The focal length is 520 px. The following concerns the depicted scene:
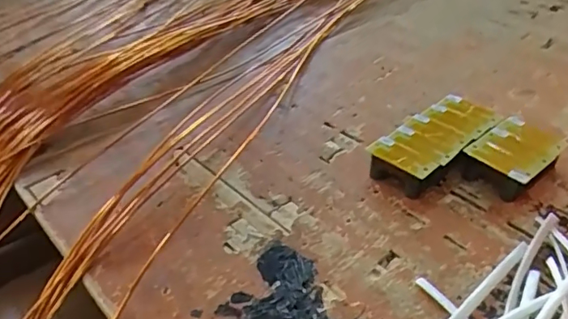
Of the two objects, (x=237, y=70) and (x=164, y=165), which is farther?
(x=237, y=70)

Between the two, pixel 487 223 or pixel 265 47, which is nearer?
pixel 487 223

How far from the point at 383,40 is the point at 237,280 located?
505 millimetres

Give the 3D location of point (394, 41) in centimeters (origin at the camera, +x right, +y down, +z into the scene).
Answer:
(17.3, -18.5, 81.8)

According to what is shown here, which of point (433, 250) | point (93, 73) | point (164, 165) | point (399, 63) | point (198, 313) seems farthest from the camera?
point (399, 63)

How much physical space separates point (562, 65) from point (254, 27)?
19.35 inches

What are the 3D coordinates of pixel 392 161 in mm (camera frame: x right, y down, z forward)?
(110, 2, 528)

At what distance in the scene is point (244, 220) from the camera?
519 millimetres

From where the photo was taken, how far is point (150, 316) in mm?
438

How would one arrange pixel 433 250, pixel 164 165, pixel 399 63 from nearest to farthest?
pixel 433 250
pixel 164 165
pixel 399 63

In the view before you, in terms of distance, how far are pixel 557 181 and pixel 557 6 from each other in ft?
1.825

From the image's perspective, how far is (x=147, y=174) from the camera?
54.8cm

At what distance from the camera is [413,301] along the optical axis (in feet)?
1.446

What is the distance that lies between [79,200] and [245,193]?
17.1 centimetres

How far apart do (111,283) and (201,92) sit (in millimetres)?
307

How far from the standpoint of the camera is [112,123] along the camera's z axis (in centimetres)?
64.4

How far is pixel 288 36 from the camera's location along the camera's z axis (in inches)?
34.50

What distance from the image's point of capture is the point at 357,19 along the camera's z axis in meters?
0.946

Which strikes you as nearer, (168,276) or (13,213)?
(168,276)

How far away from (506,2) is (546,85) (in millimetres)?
325

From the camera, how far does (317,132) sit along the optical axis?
635mm

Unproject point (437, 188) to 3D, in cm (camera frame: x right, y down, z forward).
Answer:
(16.2, 3.0, 55.2)

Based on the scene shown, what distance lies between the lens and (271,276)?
0.461 m
